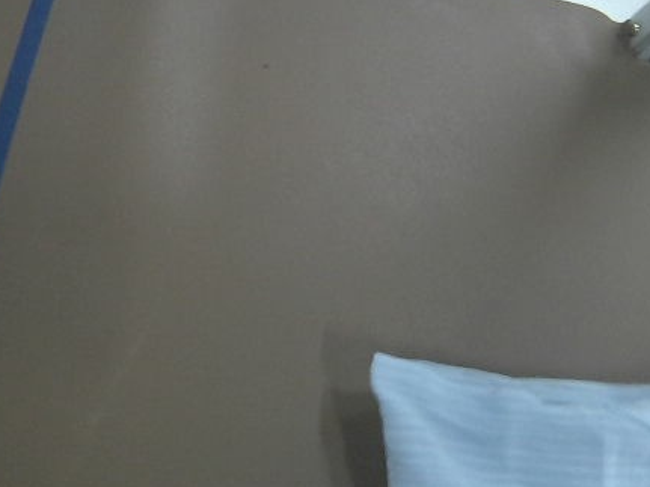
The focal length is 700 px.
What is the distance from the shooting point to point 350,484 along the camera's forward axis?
0.32 metres

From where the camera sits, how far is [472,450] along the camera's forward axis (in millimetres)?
340

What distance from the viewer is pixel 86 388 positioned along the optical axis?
0.29 metres

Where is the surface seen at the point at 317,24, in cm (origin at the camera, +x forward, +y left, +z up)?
(41.3, 0.5, 12.8)

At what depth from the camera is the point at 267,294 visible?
1.107 feet

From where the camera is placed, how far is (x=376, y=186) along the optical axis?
1.257ft

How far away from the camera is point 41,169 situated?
323 millimetres

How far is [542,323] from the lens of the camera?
0.38m

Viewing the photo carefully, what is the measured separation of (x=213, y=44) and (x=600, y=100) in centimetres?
25.5

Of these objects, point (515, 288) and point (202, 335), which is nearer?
point (202, 335)

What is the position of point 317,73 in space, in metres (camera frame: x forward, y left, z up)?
(0.400, 0.004, 0.097)

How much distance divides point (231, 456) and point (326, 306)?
8.5 centimetres

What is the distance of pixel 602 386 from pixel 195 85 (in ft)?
0.88

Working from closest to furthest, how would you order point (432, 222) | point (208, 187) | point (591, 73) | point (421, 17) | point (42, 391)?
point (42, 391), point (208, 187), point (432, 222), point (421, 17), point (591, 73)

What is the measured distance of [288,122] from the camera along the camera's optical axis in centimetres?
38.0

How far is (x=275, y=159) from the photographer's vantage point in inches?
14.51

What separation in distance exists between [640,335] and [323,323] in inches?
7.41

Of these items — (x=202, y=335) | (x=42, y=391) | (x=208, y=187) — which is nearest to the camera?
(x=42, y=391)

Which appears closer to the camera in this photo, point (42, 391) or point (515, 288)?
point (42, 391)

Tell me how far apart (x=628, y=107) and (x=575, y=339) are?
178 mm

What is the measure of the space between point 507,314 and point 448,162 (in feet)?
0.30

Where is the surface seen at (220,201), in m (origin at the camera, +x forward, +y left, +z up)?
(0.348, 0.052, 0.021)

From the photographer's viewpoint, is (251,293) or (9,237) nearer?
(9,237)
